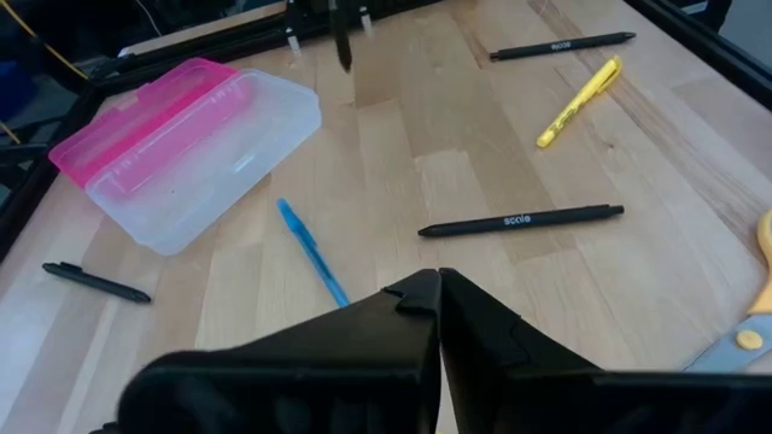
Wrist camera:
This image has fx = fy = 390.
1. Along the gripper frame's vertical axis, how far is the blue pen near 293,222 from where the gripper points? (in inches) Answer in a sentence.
In the gripper's frame, the vertical correction needed to align with the blue pen near 293,222 is 2.3 inches down.
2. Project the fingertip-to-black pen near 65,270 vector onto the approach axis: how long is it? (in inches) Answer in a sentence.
Counting only the direction the gripper points, the black pen near 65,270 is ahead of the jaw tips by 8.7 inches.
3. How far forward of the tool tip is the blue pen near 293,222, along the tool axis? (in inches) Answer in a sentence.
The forward distance from the fingertips along the gripper's axis to the blue pen near 293,222 is 8.5 inches.
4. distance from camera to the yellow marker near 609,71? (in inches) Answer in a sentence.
The yellow marker near 609,71 lies at roughly 14.2 inches from the camera.
